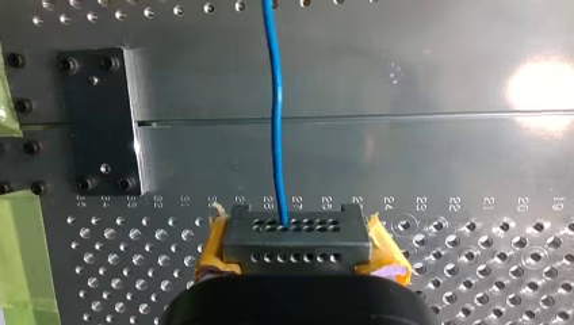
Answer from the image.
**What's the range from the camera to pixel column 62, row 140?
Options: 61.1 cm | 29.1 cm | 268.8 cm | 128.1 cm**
29.1 cm

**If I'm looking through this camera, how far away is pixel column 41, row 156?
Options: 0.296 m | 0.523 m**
0.296 m

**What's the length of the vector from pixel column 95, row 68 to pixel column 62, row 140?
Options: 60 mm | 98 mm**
60 mm

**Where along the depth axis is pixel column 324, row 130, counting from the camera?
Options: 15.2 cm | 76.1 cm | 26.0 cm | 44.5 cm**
26.0 cm

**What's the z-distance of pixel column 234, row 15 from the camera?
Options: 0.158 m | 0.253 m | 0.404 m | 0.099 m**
0.253 m

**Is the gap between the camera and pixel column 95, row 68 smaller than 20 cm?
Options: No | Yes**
No

